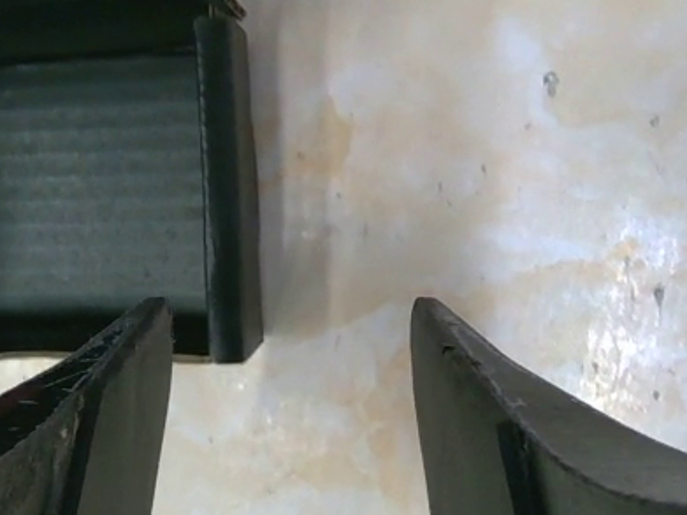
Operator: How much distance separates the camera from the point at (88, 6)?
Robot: 7 inches.
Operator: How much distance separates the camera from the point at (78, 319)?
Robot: 8 inches.
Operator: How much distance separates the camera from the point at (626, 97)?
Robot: 7 inches.
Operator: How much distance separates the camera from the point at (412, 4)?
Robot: 7 inches.
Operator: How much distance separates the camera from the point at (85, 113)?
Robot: 8 inches.
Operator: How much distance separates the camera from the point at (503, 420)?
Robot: 4 inches.
